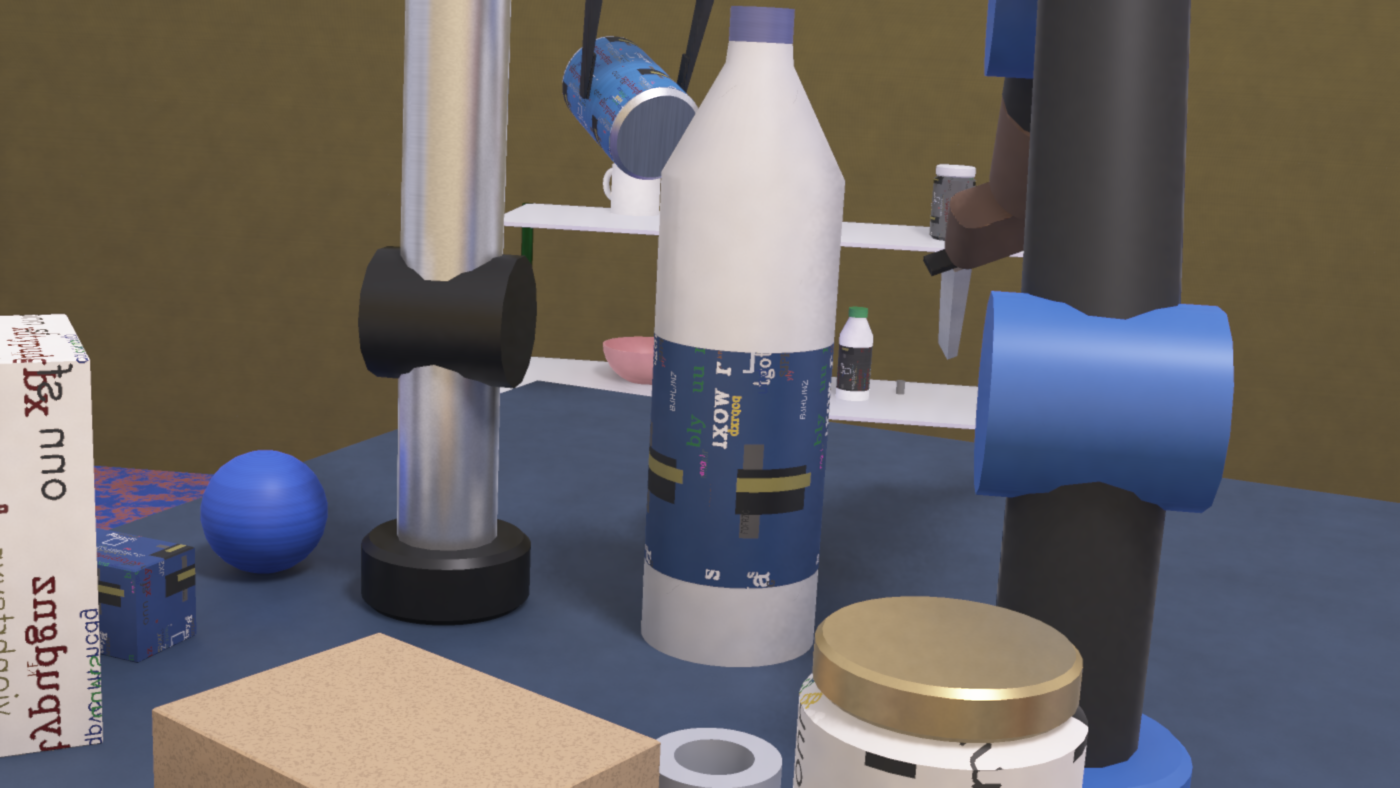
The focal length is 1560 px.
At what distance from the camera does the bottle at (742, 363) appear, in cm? ~72.5 cm
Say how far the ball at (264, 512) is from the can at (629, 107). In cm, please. ~45.0 cm
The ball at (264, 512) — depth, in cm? ~82.0 cm
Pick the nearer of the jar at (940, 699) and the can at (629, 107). the jar
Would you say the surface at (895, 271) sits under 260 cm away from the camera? no
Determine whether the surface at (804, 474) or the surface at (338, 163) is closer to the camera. the surface at (804, 474)
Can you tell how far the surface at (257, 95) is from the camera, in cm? ~354.6 cm
